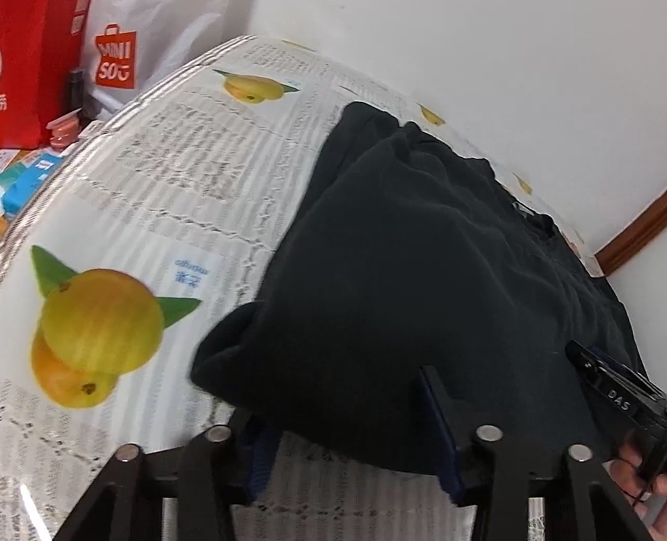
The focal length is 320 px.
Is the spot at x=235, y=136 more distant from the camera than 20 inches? no
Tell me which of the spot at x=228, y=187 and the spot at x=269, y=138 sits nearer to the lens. the spot at x=228, y=187
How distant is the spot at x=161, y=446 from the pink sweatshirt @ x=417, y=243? I can't answer that: there isn't a pink sweatshirt in the photo.
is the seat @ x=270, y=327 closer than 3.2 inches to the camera I can't see the seat here.
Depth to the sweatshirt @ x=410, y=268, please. 6.3 inches
